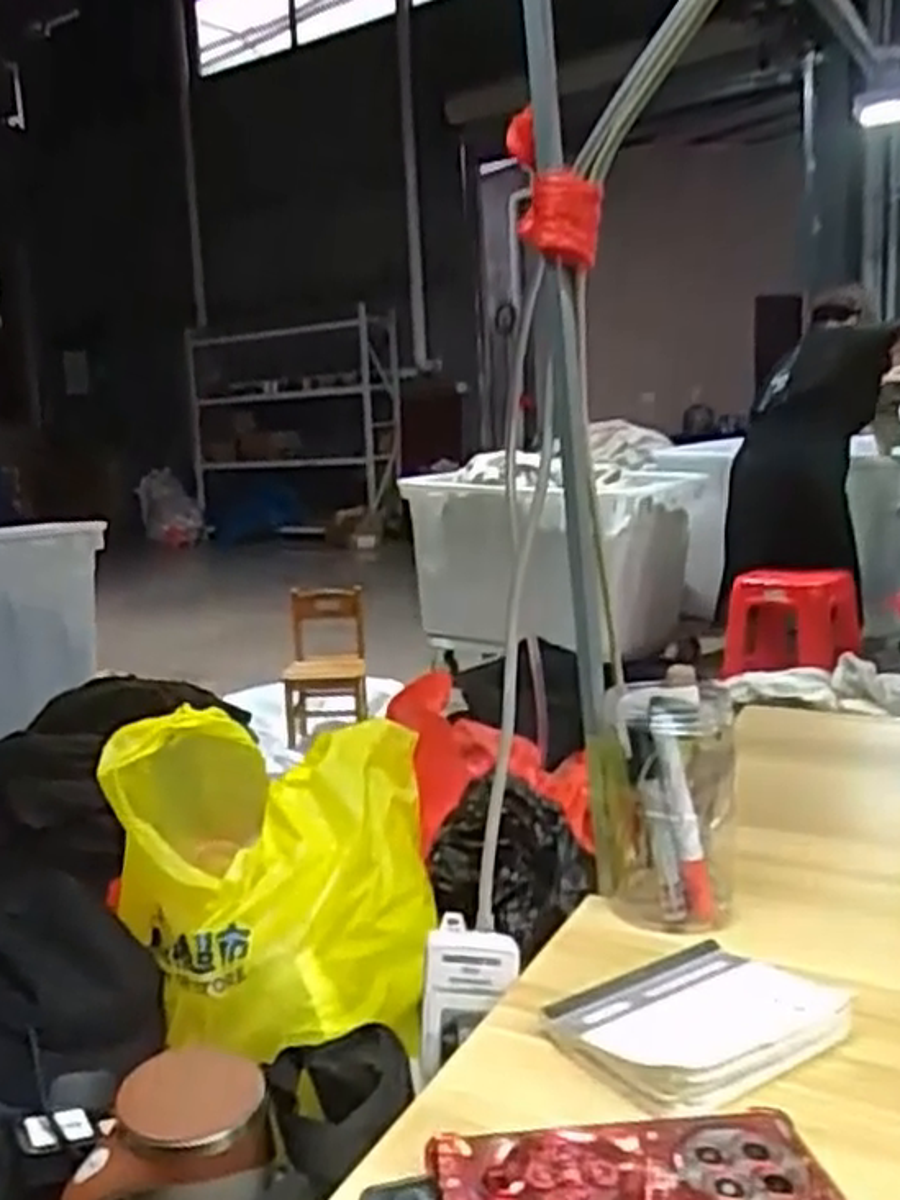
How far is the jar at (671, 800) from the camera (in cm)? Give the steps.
Edges: (671, 675), (671, 931)
Real size ≈ 17.5 cm
Size in the image = 931 - 675 = 256 px
Focal length ≈ 1040 px
Distance from the camera = focal length × real size / size in the image = 1040 × 17.5 / 256 = 71.1 cm
